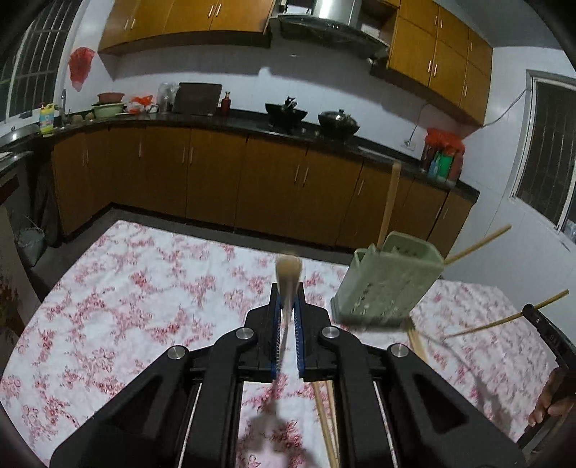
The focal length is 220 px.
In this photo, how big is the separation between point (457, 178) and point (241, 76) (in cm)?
212.7

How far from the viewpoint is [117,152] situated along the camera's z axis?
1.215 metres

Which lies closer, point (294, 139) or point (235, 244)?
point (294, 139)

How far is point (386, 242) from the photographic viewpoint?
0.304 m

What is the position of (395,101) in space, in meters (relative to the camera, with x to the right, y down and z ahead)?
(0.955, -1.174, 1.546)

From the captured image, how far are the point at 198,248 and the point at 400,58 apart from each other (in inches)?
69.56

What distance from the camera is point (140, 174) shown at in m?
1.316

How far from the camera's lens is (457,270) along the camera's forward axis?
1.518 m

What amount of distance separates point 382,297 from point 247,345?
0.861 feet

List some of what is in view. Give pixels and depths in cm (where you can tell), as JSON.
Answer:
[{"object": "cloth", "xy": [143, 298], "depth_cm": 25.7}, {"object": "chopstick", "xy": [288, 273]}]

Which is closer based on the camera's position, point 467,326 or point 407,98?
point 467,326

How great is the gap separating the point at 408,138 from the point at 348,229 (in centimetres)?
110.8

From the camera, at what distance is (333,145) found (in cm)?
128.9

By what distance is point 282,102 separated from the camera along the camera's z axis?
62.66 inches

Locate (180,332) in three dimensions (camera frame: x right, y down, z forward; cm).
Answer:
(-13.5, 12.3, 23.6)

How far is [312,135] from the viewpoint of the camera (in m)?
1.374

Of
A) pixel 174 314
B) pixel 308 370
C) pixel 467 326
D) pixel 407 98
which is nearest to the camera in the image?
pixel 308 370

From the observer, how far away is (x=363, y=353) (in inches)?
2.57
